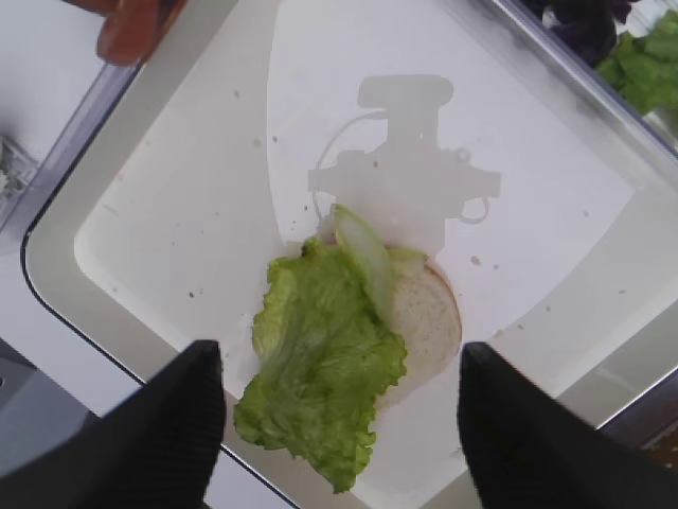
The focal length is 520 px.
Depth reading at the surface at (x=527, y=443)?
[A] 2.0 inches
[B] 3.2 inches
[B]
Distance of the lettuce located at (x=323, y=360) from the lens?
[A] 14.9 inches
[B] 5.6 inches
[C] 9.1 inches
[C]
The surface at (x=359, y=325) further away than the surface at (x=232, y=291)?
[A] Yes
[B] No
[B]
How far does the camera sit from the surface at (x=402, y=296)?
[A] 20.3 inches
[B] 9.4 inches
[B]
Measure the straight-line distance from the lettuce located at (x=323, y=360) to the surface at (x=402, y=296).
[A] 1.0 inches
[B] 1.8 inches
[B]
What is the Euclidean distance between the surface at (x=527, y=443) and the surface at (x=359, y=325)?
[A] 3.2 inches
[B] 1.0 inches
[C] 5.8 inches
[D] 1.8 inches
[C]
